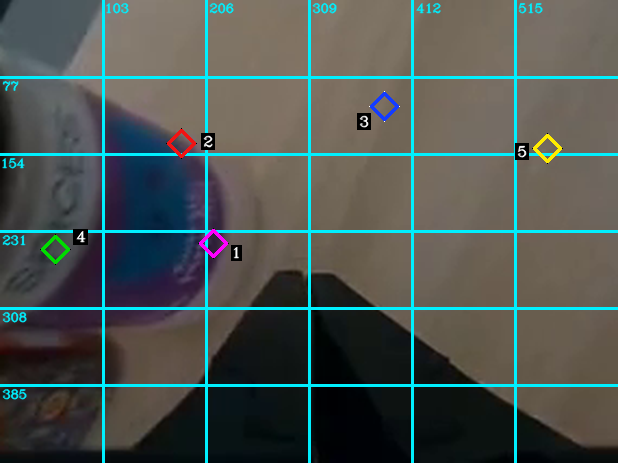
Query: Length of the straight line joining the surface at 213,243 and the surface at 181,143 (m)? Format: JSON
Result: {"value_m": 0.021}
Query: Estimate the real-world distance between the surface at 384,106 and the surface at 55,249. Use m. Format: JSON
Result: {"value_m": 0.091}
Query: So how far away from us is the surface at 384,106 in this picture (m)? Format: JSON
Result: {"value_m": 0.163}
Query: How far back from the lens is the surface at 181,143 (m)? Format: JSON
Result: {"value_m": 0.141}
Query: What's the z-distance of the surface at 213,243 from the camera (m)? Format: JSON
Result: {"value_m": 0.144}
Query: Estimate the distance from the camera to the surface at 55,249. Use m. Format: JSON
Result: {"value_m": 0.097}
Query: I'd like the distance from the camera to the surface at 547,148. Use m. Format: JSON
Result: {"value_m": 0.152}
